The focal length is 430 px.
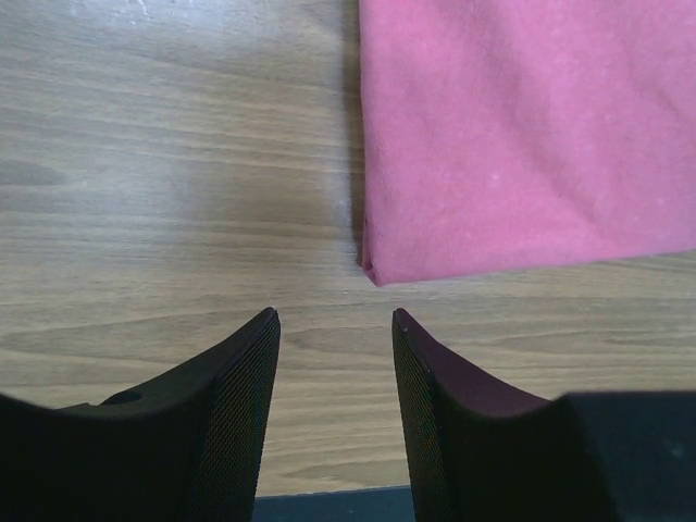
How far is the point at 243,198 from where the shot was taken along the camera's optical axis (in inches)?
6.68

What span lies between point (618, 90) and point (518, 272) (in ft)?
0.300

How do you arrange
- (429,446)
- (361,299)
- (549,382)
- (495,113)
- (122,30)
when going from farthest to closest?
(549,382) > (361,299) > (495,113) > (122,30) > (429,446)

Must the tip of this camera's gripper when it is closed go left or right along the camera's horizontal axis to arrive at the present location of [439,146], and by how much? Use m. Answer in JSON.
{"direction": "right", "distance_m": 0.042}

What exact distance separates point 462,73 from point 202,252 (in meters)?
0.127

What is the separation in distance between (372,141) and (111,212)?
0.342 feet

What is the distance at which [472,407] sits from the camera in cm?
6.7

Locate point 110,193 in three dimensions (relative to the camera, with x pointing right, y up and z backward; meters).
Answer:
(-0.091, 0.028, -0.159)

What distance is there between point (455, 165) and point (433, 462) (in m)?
0.131

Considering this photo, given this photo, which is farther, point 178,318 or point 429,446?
point 178,318

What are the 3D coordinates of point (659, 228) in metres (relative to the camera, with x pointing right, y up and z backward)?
(0.156, 0.019, -0.214)

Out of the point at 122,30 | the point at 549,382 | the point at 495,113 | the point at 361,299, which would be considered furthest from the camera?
the point at 549,382

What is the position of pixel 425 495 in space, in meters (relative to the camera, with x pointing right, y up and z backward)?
(0.015, -0.047, -0.087)

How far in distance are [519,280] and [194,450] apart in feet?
0.610

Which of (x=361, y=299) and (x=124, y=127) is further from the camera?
(x=361, y=299)

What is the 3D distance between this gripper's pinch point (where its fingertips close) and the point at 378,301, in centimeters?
5.8

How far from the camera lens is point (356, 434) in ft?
0.785

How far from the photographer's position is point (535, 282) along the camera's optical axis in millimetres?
221

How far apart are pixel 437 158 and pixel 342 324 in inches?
3.47

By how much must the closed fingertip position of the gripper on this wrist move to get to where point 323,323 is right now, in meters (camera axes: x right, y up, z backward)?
(-0.007, -0.011, -0.053)

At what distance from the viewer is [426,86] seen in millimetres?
165

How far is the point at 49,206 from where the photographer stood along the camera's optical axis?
156mm

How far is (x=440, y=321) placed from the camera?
0.217 meters

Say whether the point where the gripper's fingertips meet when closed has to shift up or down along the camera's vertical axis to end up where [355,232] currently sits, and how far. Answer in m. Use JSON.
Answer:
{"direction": "up", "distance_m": 0.031}

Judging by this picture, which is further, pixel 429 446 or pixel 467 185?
pixel 467 185

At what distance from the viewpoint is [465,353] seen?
23.1 cm

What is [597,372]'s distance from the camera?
26.0 cm
